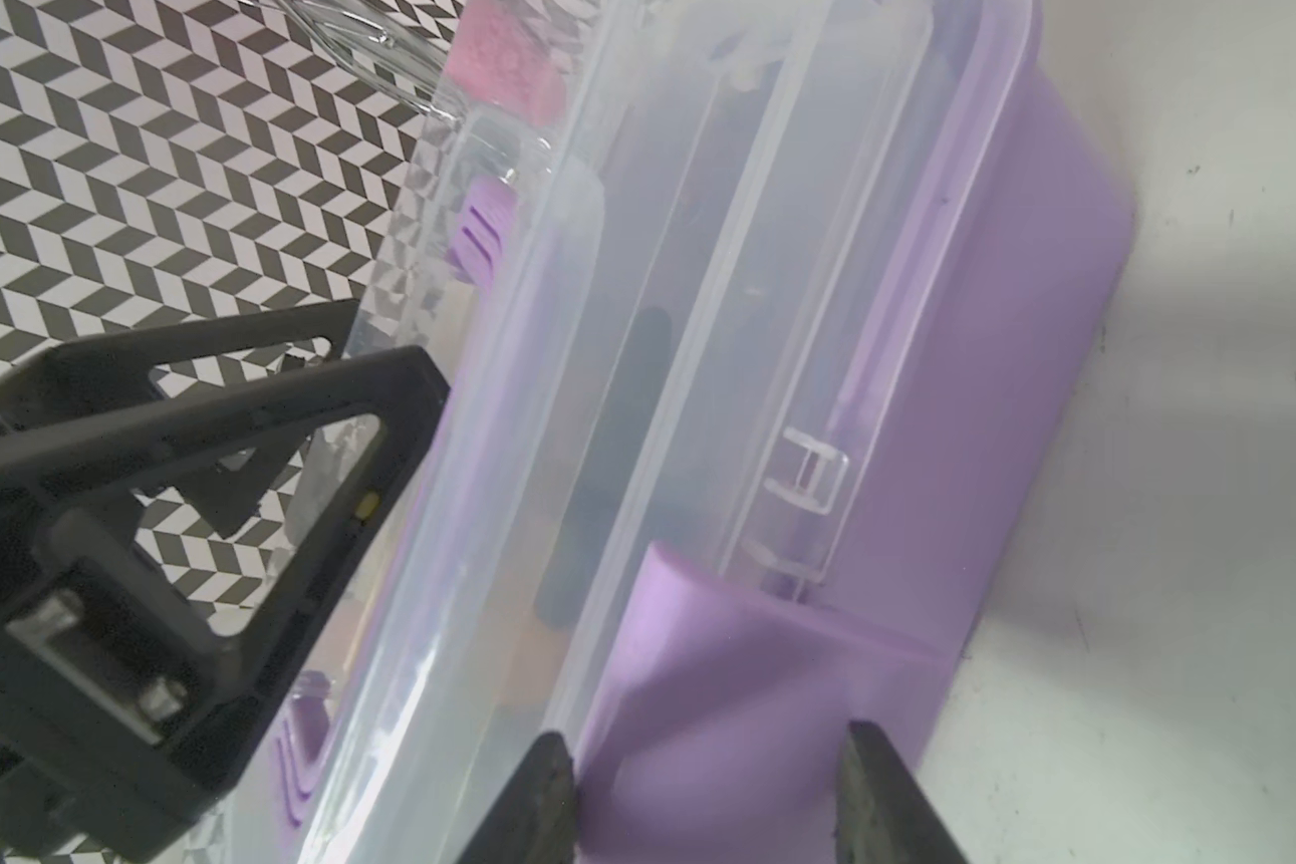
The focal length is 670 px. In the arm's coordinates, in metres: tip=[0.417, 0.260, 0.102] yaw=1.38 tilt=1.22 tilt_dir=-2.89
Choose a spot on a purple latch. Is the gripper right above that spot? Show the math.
Purple latch: pixel (715, 673)
Where the gripper would land: (668, 759)
Offset right in the picture ~ 0.014 m
Offset up in the picture ~ 0.009 m
Picture right, in the arm's axes = (cos(yaw), sin(yaw)) = (cos(1.38), sin(1.38)) = (0.190, 0.982)
Picture up, in the arm's axes = (-sin(yaw), cos(yaw)) = (-0.982, 0.190)
Move = offset right * picture right + offset up * picture up = 0.014 * (0.190, 0.982) + 0.009 * (-0.982, 0.190) = (-0.006, 0.015) m
New position = tip + move = (0.417, 0.260) + (-0.006, 0.015) = (0.411, 0.275) m
Length of the move = sqrt((-0.006)**2 + 0.015**2) = 0.016 m
Lined up (within 0.02 m)? 0.016 < 0.02, so yes
